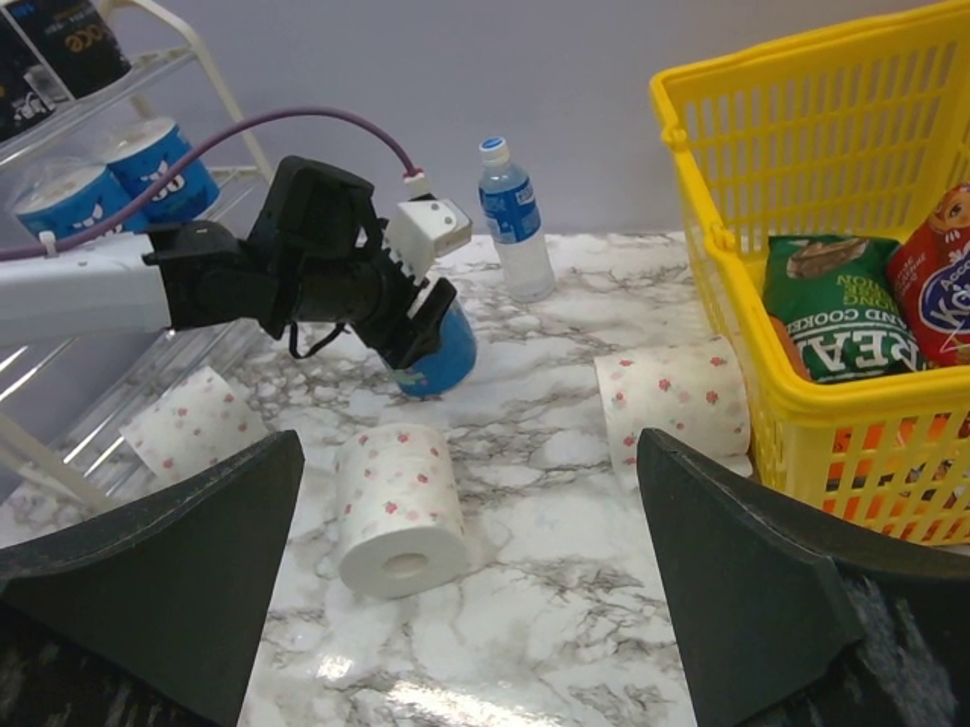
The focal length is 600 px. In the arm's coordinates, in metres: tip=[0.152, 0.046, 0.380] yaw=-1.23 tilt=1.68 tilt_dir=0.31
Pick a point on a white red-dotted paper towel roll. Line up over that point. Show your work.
White red-dotted paper towel roll: pixel (402, 529)
Going straight down, the gripper lands: below the image
Gap right in the image ~ -0.132 m
Gap up in the image ~ 0.157 m
Image right, in the arm's axes = (cos(yaw), sin(yaw)) = (cos(-1.23), sin(-1.23)) = (0.334, -0.942)
Image up, in the arm's axes = (-sin(yaw), cos(yaw)) = (0.942, 0.334)
Move = gap right * image right + gap up * image up = -0.132 * (0.334, -0.942) + 0.157 * (0.942, 0.334) = (0.104, 0.177) m
Target = tip + move = (0.152, 0.046) + (0.104, 0.177) = (0.256, 0.223) m
Distance to move = sqrt(0.104**2 + 0.177**2) = 0.205 m
Lined up already (within 0.02 m)? 0.205 >= 0.02, so no
